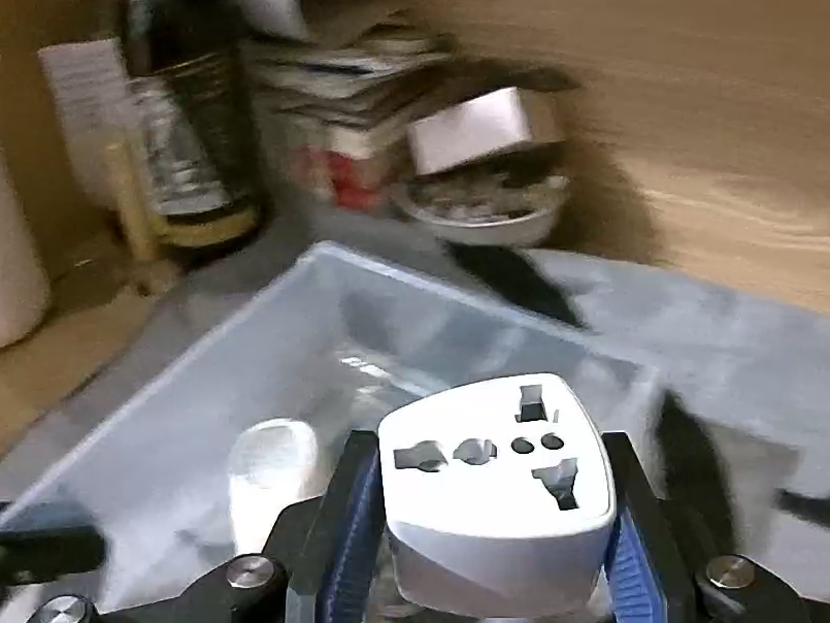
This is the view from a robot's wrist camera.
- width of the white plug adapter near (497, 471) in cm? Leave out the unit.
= 3.7
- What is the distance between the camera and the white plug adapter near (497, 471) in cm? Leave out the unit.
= 10.3
